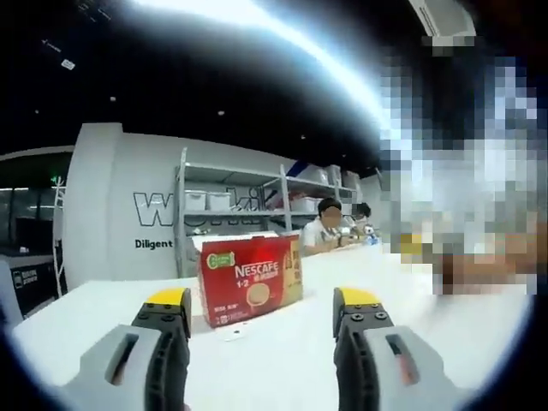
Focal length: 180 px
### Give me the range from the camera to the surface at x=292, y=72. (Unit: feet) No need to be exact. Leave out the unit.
5

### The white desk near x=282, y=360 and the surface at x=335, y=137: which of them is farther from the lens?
surface at x=335, y=137

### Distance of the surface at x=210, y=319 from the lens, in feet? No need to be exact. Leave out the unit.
1

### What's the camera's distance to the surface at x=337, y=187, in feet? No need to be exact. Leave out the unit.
12

